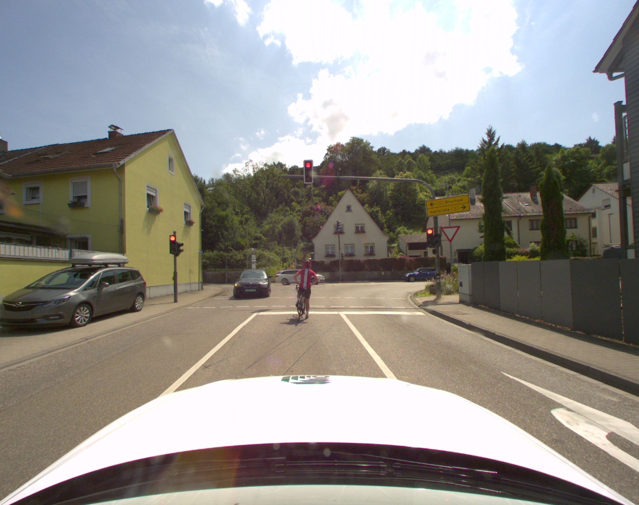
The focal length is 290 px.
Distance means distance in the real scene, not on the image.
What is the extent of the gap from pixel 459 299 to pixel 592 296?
20.3 ft

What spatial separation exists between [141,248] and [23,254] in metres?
5.57

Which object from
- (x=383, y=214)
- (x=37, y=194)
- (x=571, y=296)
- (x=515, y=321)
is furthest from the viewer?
(x=383, y=214)

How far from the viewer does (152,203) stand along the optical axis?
50.9 ft

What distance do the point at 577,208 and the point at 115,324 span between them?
4916 cm

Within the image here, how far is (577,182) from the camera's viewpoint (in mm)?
84809

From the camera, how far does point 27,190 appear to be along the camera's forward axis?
45.3ft

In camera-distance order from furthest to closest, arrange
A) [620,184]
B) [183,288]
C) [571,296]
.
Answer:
[183,288] > [620,184] > [571,296]

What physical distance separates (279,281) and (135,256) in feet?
47.3

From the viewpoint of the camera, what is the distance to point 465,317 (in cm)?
797

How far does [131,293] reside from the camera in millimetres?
9839

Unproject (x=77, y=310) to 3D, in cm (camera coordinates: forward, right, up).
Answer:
(745, -651, -153)

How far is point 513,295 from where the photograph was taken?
8234 mm

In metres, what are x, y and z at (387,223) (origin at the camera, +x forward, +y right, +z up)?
(69.72, 15.43, 6.48)

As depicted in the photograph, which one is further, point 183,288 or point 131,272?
point 183,288

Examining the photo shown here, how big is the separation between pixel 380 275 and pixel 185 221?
2182 cm

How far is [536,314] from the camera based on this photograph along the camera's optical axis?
732cm

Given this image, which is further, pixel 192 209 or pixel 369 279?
pixel 369 279

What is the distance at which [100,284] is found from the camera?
820 centimetres

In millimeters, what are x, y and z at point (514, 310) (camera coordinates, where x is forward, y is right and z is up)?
(8128, 5152, -1549)

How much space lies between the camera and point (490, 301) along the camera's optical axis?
9.34 metres

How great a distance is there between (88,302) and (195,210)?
13138mm
